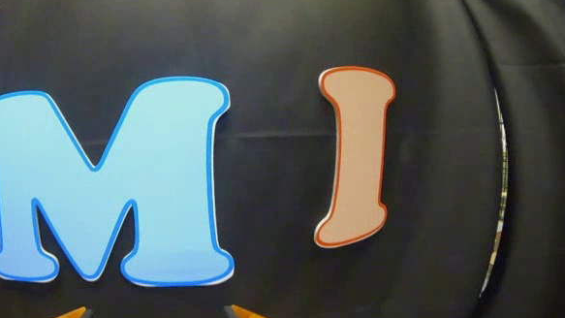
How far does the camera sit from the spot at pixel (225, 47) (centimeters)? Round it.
39
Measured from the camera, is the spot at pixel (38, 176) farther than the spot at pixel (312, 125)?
no
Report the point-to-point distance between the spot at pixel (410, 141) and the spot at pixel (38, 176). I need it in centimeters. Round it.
55
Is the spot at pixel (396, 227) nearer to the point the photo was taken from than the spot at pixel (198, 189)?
no
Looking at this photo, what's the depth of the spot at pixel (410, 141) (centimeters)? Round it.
49
